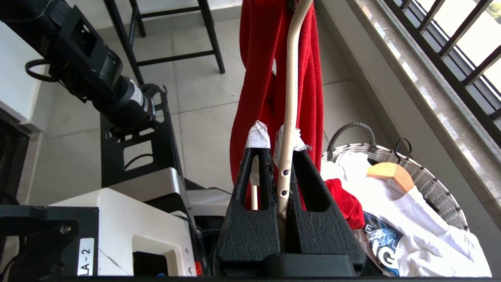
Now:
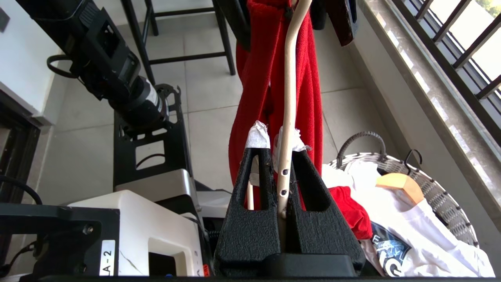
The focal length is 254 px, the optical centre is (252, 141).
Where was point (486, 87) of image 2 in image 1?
[471, 73]
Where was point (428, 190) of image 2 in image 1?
[419, 177]
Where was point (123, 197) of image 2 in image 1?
[102, 196]
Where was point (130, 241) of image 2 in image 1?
[111, 240]
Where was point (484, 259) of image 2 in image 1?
[474, 242]
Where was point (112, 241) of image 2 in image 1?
[91, 239]
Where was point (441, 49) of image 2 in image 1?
[426, 37]
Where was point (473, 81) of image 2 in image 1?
[459, 68]
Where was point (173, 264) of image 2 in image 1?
[164, 264]
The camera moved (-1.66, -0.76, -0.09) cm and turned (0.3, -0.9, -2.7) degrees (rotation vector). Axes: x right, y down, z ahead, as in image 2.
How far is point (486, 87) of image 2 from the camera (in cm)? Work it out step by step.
In image 1: (471, 73)
Lens distortion: small
Corrected for the turn = (471, 73) rotated by (-0.3, 0.9, 2.7) degrees = (481, 84)
Shift in x = 481 − 486 = -5 px, too small to triangulate
Depth ≈ 73.1 cm
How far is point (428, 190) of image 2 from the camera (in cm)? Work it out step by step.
In image 1: (419, 177)
Lens distortion: small
Corrected for the turn = (419, 177) rotated by (-0.3, 0.9, 2.7) degrees = (423, 187)
Shift in x = 423 − 428 = -5 px, too small to triangulate
Depth ≈ 64.5 cm
